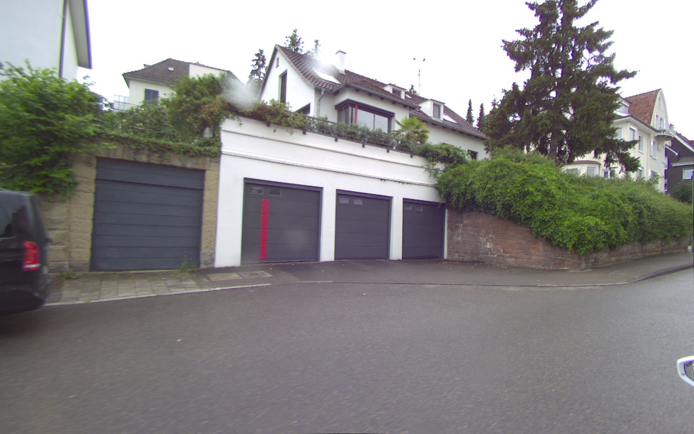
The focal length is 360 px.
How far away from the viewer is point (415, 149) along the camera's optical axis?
48.8ft

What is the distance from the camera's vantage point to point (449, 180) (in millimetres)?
14076

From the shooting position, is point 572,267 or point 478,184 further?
point 478,184

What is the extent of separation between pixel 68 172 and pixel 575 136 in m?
20.8

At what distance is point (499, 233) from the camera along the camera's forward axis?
529 inches

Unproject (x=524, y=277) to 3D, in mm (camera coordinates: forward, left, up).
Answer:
(8968, -4413, -1400)

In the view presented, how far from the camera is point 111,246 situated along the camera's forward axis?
352 inches

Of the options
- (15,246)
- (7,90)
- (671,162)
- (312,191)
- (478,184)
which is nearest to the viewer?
(15,246)

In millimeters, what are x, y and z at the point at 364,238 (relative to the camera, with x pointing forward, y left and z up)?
(13287, -536, -660)

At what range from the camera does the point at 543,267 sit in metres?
11.1

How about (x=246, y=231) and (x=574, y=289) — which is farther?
(x=246, y=231)

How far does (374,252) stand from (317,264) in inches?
140

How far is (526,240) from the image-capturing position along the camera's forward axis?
41.4ft

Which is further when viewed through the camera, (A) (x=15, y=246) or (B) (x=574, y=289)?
(B) (x=574, y=289)

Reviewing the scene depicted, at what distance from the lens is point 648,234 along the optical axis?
1444cm

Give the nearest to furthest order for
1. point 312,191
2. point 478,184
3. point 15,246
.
point 15,246, point 312,191, point 478,184

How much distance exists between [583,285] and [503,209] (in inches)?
202

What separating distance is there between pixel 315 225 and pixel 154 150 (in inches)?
205

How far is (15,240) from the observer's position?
4.48 m

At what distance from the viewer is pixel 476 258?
13761 millimetres

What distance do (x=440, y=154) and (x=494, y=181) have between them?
3.64m

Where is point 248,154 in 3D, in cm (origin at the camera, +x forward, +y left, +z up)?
(1064, 301, 188)

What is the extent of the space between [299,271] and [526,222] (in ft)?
26.6
